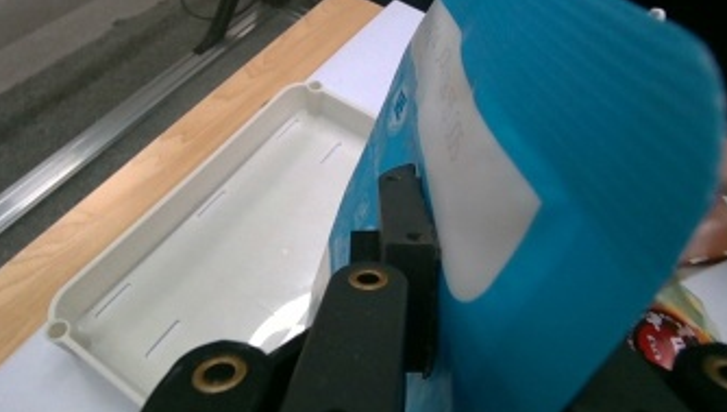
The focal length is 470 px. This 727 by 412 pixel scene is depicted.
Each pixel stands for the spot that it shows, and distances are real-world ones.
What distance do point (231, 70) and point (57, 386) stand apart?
1.297m

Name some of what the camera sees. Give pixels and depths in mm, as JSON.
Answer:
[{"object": "tray", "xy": [227, 232], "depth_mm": 431}, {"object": "blue bag", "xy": [564, 155], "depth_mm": 60}]

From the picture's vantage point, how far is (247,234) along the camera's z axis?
0.432 meters

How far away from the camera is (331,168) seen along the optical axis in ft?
1.572

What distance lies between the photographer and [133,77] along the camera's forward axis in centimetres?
147.2

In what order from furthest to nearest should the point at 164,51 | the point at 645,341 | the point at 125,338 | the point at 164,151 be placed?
the point at 164,51 > the point at 164,151 > the point at 125,338 > the point at 645,341

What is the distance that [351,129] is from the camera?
50.2 cm

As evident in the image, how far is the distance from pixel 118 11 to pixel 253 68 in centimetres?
136.8

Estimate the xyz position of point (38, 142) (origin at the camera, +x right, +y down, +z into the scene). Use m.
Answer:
(-0.897, -0.175, 1.309)

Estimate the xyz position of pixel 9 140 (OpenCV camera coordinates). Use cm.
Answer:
(-97.5, -18.0, 130.8)

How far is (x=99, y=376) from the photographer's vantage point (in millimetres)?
361

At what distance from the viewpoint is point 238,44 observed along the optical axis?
1.589 m

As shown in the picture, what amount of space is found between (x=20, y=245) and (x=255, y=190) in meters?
1.002

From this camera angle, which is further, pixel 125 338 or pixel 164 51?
pixel 164 51

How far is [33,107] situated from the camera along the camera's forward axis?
4.520 ft

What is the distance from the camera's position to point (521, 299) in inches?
2.48

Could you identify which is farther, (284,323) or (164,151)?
(164,151)

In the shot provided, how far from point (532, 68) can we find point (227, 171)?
41.8cm
